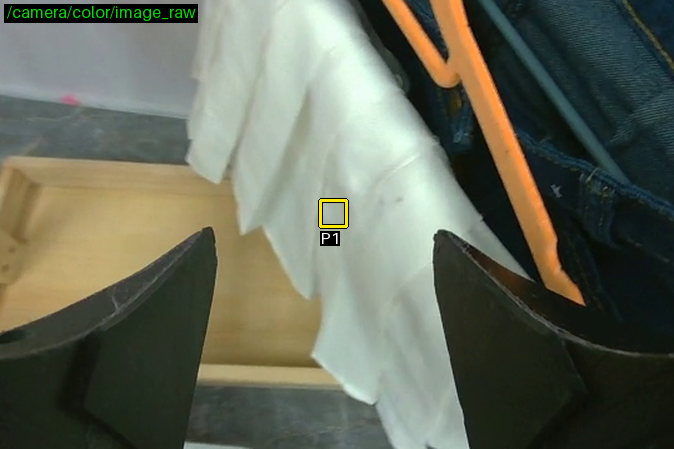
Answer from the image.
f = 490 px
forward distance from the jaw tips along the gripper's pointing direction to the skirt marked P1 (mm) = 85
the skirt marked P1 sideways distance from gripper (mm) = 4 to the right
